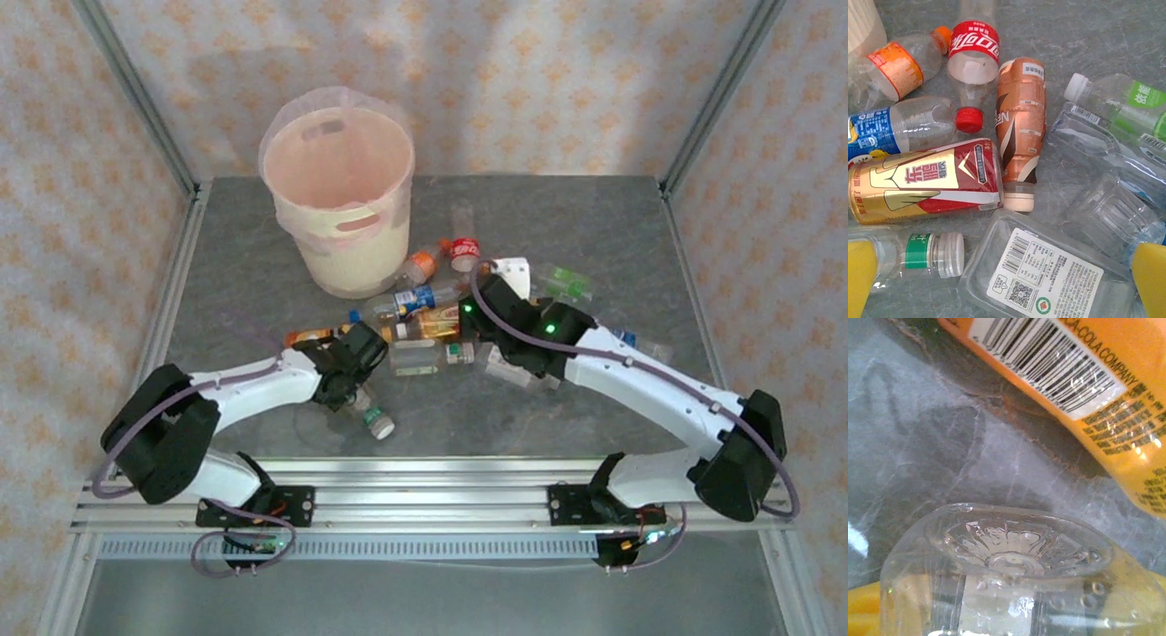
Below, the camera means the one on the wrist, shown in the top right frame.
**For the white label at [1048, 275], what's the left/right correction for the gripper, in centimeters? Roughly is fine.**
The side-to-side move that centers the gripper on the white label at [1048, 275] is 4 cm to the right.

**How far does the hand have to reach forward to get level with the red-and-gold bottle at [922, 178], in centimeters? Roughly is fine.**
Along the gripper's pointing direction, the red-and-gold bottle at [922, 178] lies ahead of the fingertips by 13 cm.

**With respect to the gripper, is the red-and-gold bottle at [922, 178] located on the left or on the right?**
In this image, the red-and-gold bottle at [922, 178] sits on the gripper's left.

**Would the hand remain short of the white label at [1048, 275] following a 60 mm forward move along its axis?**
Yes.

